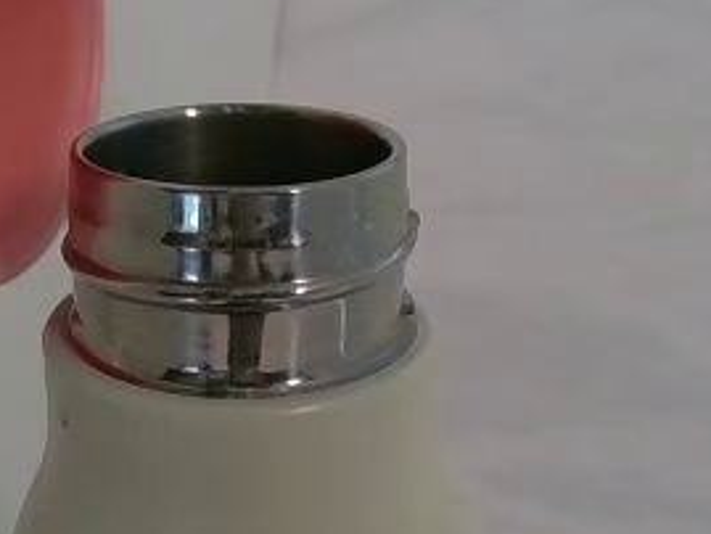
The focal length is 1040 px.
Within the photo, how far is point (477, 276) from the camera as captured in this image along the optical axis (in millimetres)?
500

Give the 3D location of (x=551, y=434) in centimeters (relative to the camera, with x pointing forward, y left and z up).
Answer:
(48.0, -8.7, -7.6)

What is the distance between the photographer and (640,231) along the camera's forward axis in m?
0.487

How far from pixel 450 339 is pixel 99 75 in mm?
357

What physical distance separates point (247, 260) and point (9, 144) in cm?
5.7

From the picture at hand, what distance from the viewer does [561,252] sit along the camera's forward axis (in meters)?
0.493

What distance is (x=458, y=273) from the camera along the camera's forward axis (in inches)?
19.75

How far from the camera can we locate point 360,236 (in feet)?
0.387

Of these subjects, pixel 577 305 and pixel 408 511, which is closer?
pixel 408 511

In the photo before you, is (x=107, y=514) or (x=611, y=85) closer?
(x=107, y=514)

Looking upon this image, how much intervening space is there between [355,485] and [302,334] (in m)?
0.019

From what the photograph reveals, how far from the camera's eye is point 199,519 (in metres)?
0.115

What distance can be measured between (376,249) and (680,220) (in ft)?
1.278

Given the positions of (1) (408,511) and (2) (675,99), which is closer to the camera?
(1) (408,511)

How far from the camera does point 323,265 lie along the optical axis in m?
0.115

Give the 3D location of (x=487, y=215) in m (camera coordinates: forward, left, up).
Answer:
(0.503, -0.059, 0.023)

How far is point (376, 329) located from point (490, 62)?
0.409 metres

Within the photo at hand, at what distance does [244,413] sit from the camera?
11.3 centimetres

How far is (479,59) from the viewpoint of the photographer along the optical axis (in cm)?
51.6

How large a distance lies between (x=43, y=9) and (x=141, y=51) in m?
0.230

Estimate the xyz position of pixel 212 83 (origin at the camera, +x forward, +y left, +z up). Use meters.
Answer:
(0.452, 0.062, 0.078)
